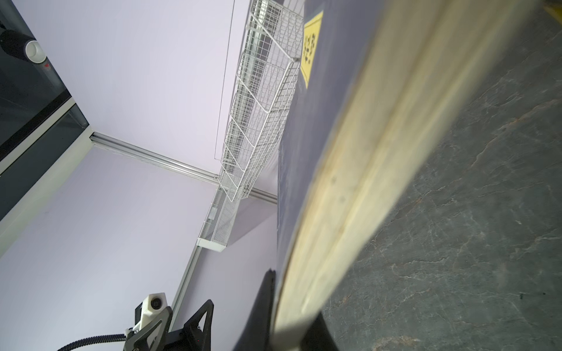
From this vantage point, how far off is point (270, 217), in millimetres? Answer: 969 millimetres
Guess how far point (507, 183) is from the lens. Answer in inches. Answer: 9.9 inches
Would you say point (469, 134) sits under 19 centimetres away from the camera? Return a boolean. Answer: False
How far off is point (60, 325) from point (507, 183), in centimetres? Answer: 109.5 centimetres
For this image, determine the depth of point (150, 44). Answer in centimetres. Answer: 46.8 centimetres
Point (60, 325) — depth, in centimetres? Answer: 58.9 centimetres
